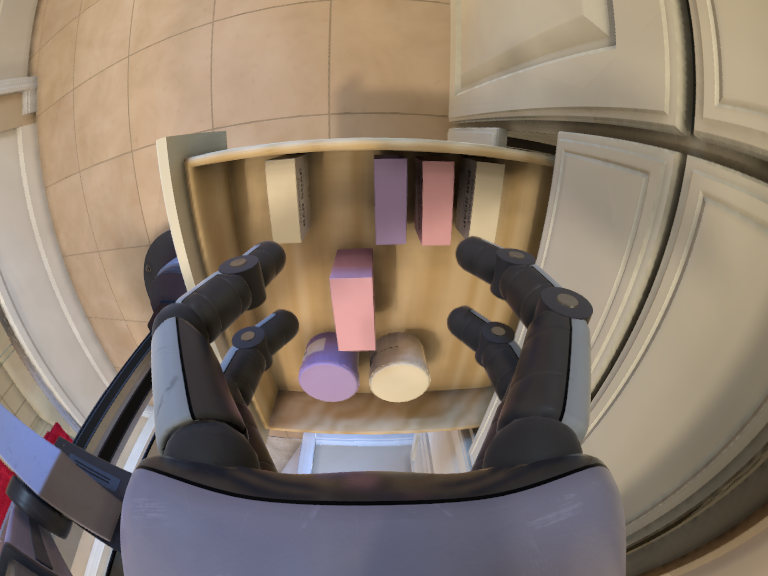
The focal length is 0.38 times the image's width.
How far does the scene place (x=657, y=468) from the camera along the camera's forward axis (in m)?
0.089

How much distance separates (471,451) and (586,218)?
0.389 metres

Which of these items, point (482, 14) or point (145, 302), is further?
point (145, 302)

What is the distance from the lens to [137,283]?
86.1 cm

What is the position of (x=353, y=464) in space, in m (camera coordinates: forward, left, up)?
(1.148, 0.136, -0.786)

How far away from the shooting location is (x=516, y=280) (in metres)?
0.094

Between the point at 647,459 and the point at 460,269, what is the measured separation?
31.9 centimetres

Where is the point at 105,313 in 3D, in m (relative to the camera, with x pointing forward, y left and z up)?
(0.926, 1.283, -0.117)

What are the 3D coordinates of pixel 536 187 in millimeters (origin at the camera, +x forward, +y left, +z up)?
(333, -198, 130)

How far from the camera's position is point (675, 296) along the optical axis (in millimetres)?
99

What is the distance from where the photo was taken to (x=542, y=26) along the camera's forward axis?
0.549 feet

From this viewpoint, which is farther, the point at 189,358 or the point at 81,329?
the point at 81,329

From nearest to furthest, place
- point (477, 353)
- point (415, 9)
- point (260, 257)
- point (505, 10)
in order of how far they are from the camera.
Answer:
point (260, 257) < point (477, 353) < point (505, 10) < point (415, 9)

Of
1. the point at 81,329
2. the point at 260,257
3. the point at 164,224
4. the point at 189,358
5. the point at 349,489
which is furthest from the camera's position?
the point at 81,329

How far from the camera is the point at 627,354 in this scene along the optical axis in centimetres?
13.4

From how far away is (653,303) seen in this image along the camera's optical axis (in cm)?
11.5

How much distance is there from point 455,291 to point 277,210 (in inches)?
10.16

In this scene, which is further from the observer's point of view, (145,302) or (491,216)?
(145,302)

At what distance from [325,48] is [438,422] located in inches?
33.95

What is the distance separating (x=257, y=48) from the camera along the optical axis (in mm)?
538

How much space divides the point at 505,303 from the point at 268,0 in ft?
3.003

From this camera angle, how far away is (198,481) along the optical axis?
0.092ft

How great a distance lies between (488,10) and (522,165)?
0.776 feet
